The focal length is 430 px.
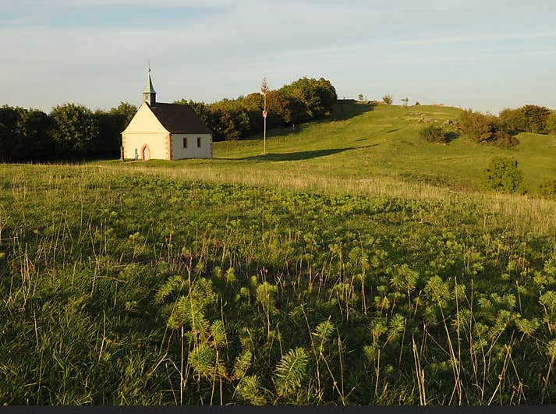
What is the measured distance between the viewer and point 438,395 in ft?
14.5

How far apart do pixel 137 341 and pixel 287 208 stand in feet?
30.0

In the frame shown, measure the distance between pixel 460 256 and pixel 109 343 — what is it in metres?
7.30

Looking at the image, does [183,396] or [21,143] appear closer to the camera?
[183,396]

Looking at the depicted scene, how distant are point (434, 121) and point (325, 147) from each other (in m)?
21.9

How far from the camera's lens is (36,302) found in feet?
17.5

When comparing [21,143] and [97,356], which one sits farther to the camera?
[21,143]

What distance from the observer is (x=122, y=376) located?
419 cm

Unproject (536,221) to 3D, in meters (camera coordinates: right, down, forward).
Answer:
(8.21, 0.47, 14.18)

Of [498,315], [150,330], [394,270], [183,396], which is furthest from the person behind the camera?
[394,270]

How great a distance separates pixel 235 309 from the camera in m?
5.72

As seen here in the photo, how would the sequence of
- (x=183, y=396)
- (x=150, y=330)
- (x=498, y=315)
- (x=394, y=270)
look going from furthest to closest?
1. (x=394, y=270)
2. (x=498, y=315)
3. (x=150, y=330)
4. (x=183, y=396)

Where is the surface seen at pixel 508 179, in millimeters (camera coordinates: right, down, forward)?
(16749, -1997, 32361)

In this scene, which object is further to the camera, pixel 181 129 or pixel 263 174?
pixel 181 129

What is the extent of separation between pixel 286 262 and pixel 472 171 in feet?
131

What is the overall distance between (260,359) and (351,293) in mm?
2329

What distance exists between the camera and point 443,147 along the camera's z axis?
56708mm

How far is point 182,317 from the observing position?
5.16 meters

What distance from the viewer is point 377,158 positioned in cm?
4830

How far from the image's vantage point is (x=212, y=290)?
6072 mm

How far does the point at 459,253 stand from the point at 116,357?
7534 millimetres

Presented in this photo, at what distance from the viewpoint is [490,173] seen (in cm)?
3346

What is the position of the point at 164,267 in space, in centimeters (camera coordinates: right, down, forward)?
(-176, 93, 659)
